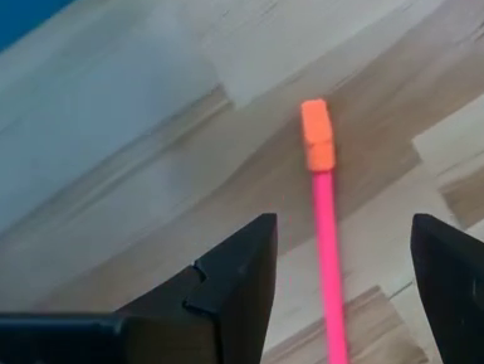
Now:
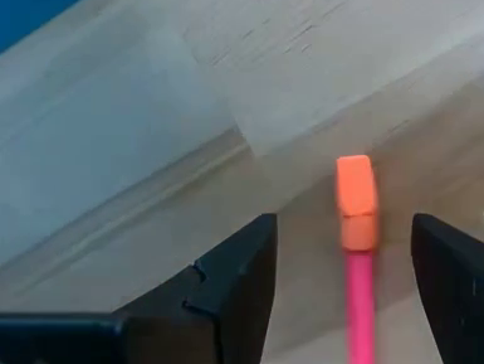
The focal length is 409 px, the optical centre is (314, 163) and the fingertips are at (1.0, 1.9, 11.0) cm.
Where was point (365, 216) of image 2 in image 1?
[324, 144]
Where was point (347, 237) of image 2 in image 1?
[311, 162]
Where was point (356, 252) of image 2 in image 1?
[319, 173]
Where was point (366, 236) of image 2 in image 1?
[326, 159]
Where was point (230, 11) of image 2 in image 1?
out of view
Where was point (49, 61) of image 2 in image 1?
[63, 42]
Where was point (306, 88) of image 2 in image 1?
[274, 52]
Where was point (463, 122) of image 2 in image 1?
[392, 73]
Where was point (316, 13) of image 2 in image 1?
out of view
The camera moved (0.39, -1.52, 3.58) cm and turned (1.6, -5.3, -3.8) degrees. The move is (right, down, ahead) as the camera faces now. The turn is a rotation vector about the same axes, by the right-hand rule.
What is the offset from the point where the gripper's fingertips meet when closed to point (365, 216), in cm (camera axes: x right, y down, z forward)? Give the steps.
Same point in image 1: (324, 144)
Lens distortion: small
Corrected for the turn = (324, 144) rotated by (-1.6, 5.3, 3.8) degrees = (363, 157)
Disparity in y = 157 - 216 = -59 px
Pixels from centre = 157 - 163 = -6 px
Depth = (focal length · move down - pixels from centre · move ahead) / disparity = (409 · (-1.52) - (-6) · 3.58) / (-59) = (-621.68 - (-21.48)) / (-59) = -600.2 / (-59) = 10.2 cm
Right of the camera = (x - centre x) · depth / focal length = (365 - 314) · 10.2 / 409 = 1.3 cm
Down from the camera = (y - centre y) · depth / focal length = (216 - 163) · 10.2 / 409 = 1.3 cm
From the fingertips = (right, down, depth) - fingertips = (1.3, 1.3, 10.2) - (1.0, 1.9, 11.0) = (0.3, -0.6, -0.8) cm
If I closed now, would that point be between the fingertips? yes
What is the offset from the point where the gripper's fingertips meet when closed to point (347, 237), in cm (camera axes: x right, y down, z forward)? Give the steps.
Same point in image 1: (311, 162)
Lens distortion: small
Corrected for the turn = (311, 162) rotated by (-1.6, 5.3, 3.8) degrees = (349, 175)
Disparity in y = 175 - 237 = -62 px
Pixels from centre = 175 - 163 = 12 px
Depth = (focal length · move down - pixels from centre · move ahead) / disparity = (409 · (-1.52) - 12 · 3.58) / (-62) = (-621.68 - 42.96) / (-62) = -664.64 / (-62) = 10.7 cm
Right of the camera = (x - centre x) · depth / focal length = (347 - 314) · 10.7 / 409 = 0.9 cm
Down from the camera = (y - centre y) · depth / focal length = (237 - 163) · 10.7 / 409 = 1.9 cm
From the fingertips = (right, down, depth) - fingertips = (0.9, 1.9, 10.7) - (1.0, 1.9, 11.0) = (-0.1, 0.0, -0.3) cm
If I closed now, would that point be between the fingertips? yes
